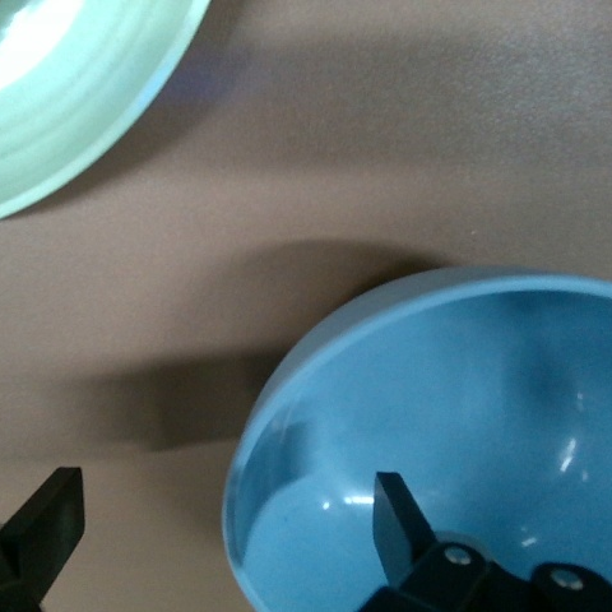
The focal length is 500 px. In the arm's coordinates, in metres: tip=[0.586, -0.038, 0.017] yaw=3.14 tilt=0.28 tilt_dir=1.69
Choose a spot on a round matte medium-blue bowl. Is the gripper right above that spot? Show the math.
Round matte medium-blue bowl: pixel (504, 388)
Spot straight below the gripper: (229, 498)
Gap right in the image ≈ 0.094 m
Gap up in the image ≈ 0.031 m
Image right, in the arm's axes = (cos(yaw), sin(yaw)) = (cos(3.14), sin(3.14)) = (-1.000, 0.002)
Image up, in the arm's axes = (-sin(yaw), cos(yaw)) = (-0.002, -1.000)
Move = gap right × image right + gap up × image up = 0.094 × (-1.000, 0.002) + 0.031 × (-0.002, -1.000) = (-0.094, -0.031) m
New position = tip + move = (0.586, -0.038) + (-0.094, -0.031) = (0.492, -0.069) m
Length of the move = √((-0.094)² + (-0.031)²) = 0.099 m
Lined up (within 0.02 m)? 0.099 ≥ 0.02, so no
